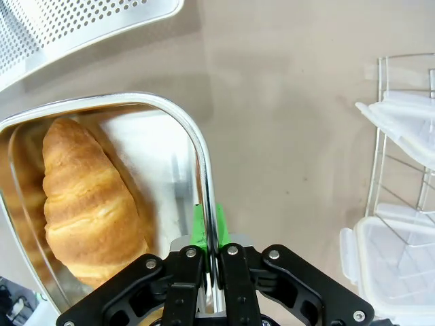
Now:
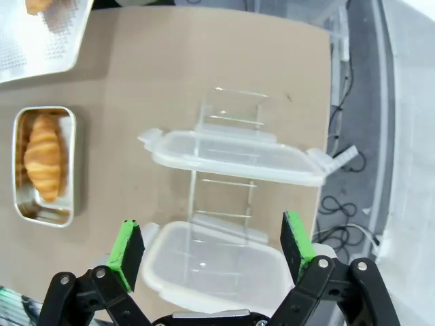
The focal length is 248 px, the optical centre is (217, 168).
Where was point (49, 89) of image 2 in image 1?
[145, 56]
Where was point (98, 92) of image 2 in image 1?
[234, 52]
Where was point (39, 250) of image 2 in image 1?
hidden
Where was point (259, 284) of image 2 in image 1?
[416, 267]
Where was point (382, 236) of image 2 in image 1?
out of view
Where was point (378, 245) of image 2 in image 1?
out of view
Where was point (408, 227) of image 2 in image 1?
out of view
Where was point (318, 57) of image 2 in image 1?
out of view
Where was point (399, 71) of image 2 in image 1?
out of view
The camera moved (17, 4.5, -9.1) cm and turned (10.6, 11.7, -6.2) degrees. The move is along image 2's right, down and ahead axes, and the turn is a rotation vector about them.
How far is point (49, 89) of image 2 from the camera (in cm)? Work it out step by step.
Same point in image 1: (145, 56)
Lens distortion: too large to triangulate
Estimated depth: about 34.9 cm
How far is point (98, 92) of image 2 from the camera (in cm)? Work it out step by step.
Same point in image 1: (234, 52)
Lens distortion: too large to triangulate
Estimated depth: about 35.6 cm
